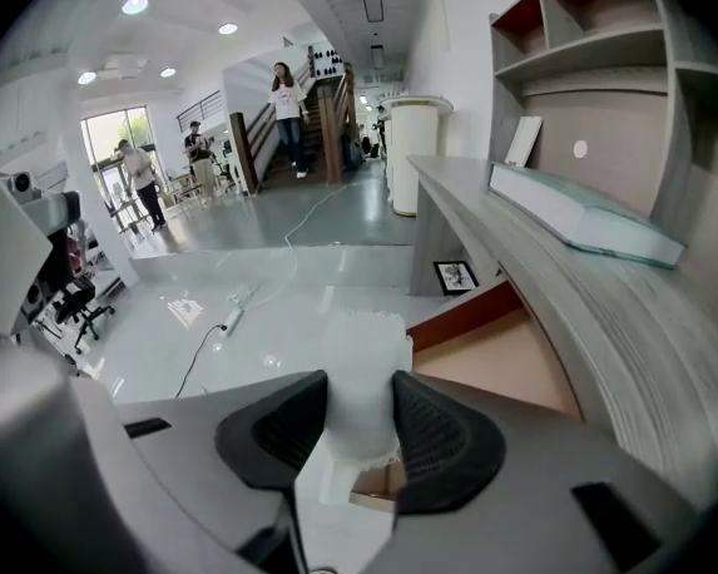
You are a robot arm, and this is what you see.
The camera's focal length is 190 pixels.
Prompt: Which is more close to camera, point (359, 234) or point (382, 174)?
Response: point (359, 234)

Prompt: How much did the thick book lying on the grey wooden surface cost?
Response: Can't tell from the photo.

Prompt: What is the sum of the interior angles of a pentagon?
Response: The interior angles of a pentagon add up to 540 degrees.

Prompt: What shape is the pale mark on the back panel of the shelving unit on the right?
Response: The pale mark is round.

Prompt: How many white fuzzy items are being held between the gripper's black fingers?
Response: The gripper is holding one white fuzzy item.

